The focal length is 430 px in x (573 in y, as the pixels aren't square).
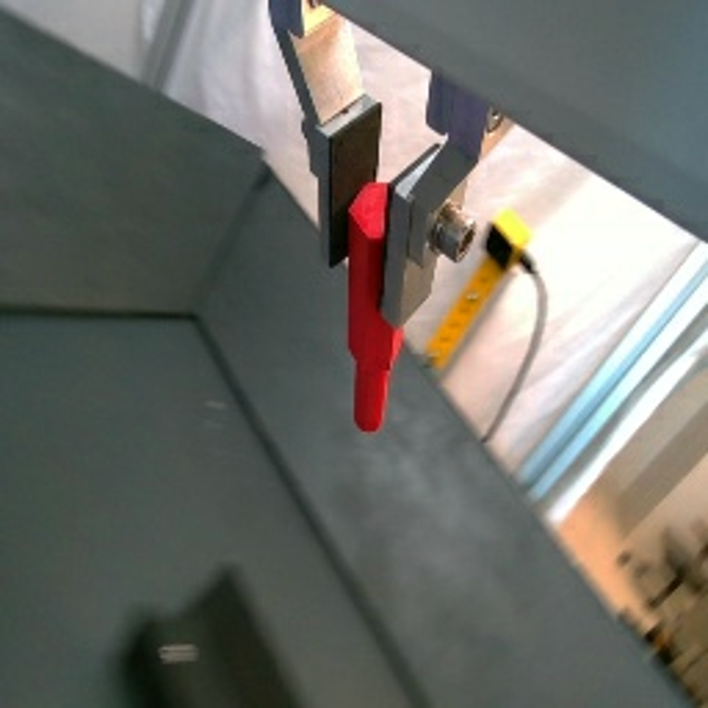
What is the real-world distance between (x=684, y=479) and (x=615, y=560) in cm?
53.6

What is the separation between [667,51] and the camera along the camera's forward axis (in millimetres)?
52

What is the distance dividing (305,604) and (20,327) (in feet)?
1.097

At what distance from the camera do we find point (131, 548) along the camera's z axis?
34.3cm

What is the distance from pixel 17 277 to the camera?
407 mm

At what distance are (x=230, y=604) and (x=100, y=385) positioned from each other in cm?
21.4

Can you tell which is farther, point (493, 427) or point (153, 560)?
point (493, 427)

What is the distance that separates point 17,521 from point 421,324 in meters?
0.501

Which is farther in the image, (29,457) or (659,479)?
(659,479)

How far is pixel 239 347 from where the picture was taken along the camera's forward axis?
56.6cm

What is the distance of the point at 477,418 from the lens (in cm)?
60.6

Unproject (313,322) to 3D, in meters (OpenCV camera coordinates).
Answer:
(-0.042, -0.035, 0.577)

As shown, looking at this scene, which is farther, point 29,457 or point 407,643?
point 407,643

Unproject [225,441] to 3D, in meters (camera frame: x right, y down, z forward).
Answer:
(-0.134, 0.071, 0.484)

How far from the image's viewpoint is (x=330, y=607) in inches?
17.03

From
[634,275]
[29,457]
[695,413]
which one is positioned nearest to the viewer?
[29,457]

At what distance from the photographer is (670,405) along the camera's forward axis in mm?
2520

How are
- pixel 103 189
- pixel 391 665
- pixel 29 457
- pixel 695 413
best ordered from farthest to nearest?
pixel 695 413 → pixel 103 189 → pixel 391 665 → pixel 29 457

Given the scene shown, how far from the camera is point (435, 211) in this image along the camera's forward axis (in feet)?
0.341

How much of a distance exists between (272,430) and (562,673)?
0.364 meters

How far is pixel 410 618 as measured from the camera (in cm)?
45.0

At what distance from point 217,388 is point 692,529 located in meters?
2.798

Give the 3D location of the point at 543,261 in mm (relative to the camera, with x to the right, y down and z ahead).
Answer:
(262, -95, 571)
